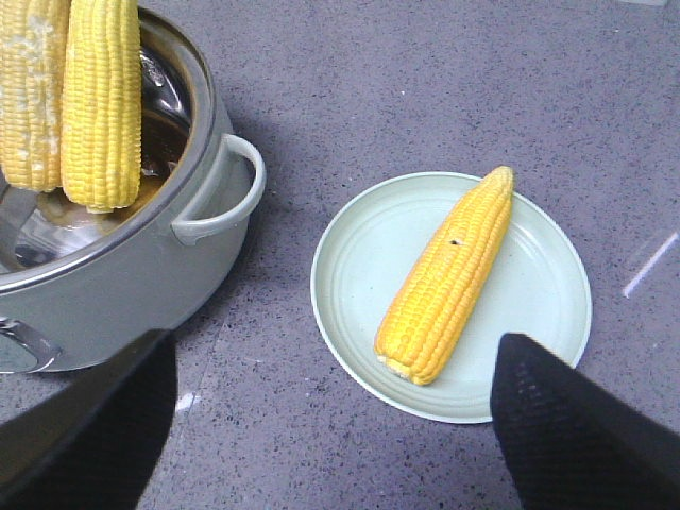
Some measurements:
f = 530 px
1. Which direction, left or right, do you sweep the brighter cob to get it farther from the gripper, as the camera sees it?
Right
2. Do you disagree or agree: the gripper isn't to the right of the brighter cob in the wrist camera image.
Agree
